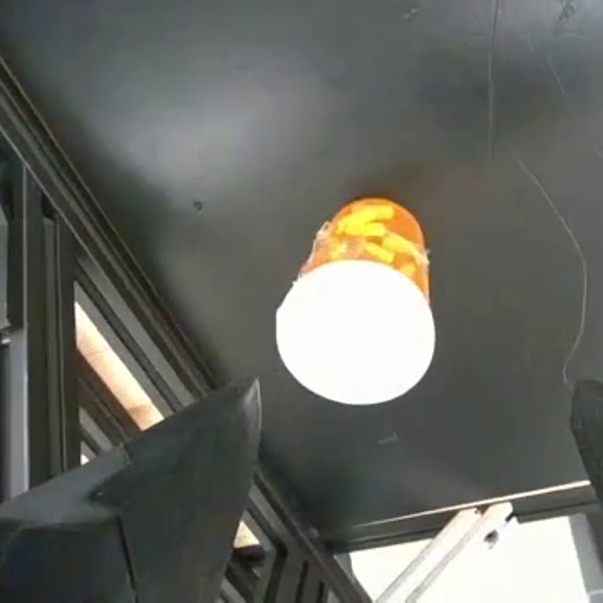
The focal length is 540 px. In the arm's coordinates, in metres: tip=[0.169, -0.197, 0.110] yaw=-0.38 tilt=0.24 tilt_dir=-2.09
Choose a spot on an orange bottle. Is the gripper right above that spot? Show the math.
Orange bottle: pixel (364, 302)
Going straight down, the gripper lands at: (413, 293)
Gap right in the image ≈ -0.013 m
Gap up in the image ≈ -0.002 m
Image right, in the arm's axes = (cos(yaw), sin(yaw)) = (cos(-0.38), sin(-0.38)) = (0.929, -0.371)
Image up, in the arm's axes = (-sin(yaw), cos(yaw)) = (0.371, 0.929)
Move = gap right · image right + gap up · image up = -0.013 · (0.929, -0.371) + (-0.002) · (0.371, 0.929) = (-0.013, 0.003) m
Goal = tip + move = (0.169, -0.197) + (-0.013, 0.003) = (0.156, -0.194) m
Length of the move = √((-0.013)² + 0.003²) = 0.013 m
Lined up (within 0.02 m)? 0.013 < 0.02, so yes
